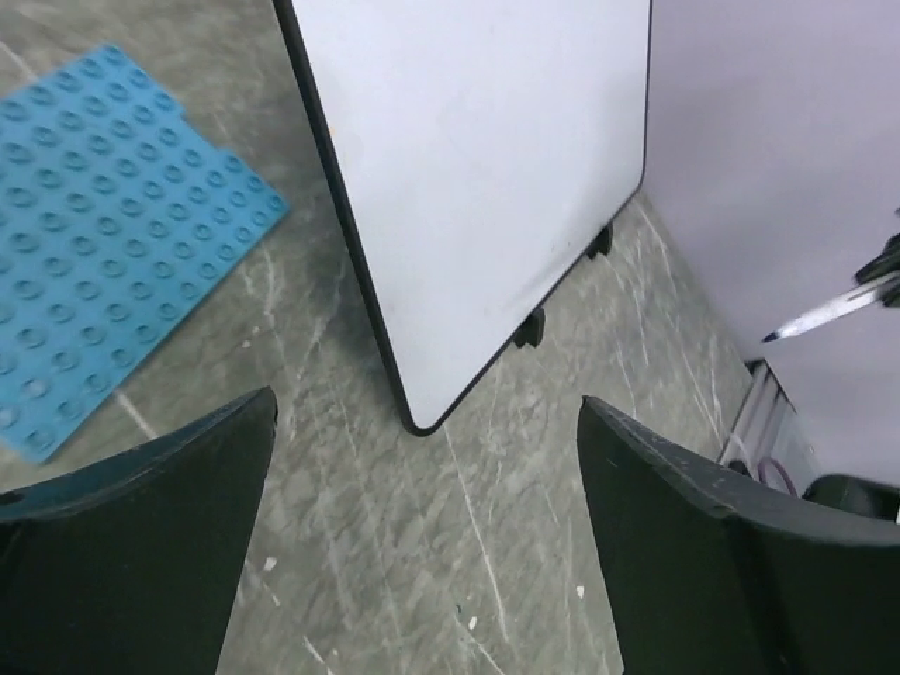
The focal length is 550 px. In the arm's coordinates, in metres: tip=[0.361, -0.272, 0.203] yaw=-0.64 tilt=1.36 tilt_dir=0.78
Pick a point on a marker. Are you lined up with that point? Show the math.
Marker: at (866, 294)
Where the gripper would land if lowered vertically: (226, 492)
Error right in the picture ≈ 0.205 m
Error up in the picture ≈ 0.081 m
Picture right, in the arm's axes = (cos(yaw), sin(yaw)) = (cos(-0.64), sin(-0.64)) = (0.802, -0.597)
Picture up, in the arm's axes = (-sin(yaw), cos(yaw)) = (0.597, 0.802)
Move = error right × picture right + error up × picture up = 0.205 × (0.802, -0.597) + 0.081 × (0.597, 0.802) = (0.213, -0.057) m
Target = tip + move = (0.361, -0.272) + (0.213, -0.057) = (0.574, -0.329) m
Distance to move = √(0.213² + (-0.057)²) = 0.220 m
Lined up (within 0.02 m)? 0.220 ≥ 0.02, so no
